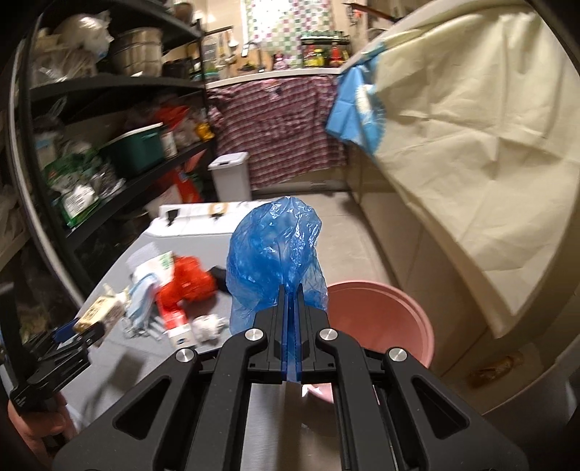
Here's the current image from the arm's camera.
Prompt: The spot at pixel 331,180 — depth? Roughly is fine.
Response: around 145cm

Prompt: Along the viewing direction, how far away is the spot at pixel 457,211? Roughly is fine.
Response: around 25cm

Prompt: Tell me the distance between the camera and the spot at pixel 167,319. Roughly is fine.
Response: around 29cm

